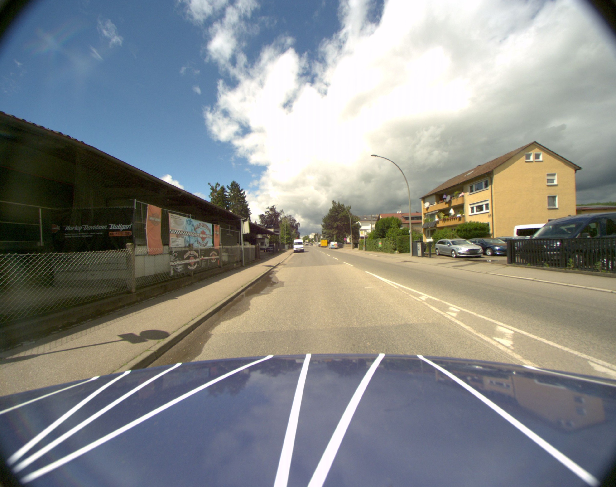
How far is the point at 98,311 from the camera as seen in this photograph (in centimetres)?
456

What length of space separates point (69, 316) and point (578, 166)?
1693 inches

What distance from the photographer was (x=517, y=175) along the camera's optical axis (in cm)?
2510

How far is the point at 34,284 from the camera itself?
763 cm

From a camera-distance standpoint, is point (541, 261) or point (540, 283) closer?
point (540, 283)

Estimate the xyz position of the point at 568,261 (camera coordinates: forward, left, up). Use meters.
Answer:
(8.62, -10.35, -0.63)

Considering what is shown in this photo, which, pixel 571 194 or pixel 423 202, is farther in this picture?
pixel 423 202

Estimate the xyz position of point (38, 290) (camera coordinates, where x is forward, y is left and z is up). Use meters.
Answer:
(7.10, 8.89, -1.46)

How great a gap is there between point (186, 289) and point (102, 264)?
2.53 metres

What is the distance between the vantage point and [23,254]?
243 inches

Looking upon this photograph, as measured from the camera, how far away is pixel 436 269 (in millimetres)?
12528

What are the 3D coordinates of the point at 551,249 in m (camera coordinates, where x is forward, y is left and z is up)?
(9.50, -10.62, -0.14)

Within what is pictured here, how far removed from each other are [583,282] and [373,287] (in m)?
7.17

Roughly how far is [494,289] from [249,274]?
10502mm

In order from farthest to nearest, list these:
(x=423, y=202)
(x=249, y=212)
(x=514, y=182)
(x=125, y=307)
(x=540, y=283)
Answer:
(x=249, y=212) > (x=423, y=202) > (x=514, y=182) > (x=540, y=283) > (x=125, y=307)

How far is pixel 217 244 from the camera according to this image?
13.3 meters

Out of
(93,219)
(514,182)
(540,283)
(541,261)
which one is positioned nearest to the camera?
(93,219)

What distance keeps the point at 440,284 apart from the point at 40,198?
608 inches

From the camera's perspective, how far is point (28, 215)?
7.69 meters

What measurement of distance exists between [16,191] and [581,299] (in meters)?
17.9

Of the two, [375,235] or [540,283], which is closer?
[540,283]

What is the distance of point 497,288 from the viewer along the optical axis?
7378 mm

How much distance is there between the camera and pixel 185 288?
25.8 feet
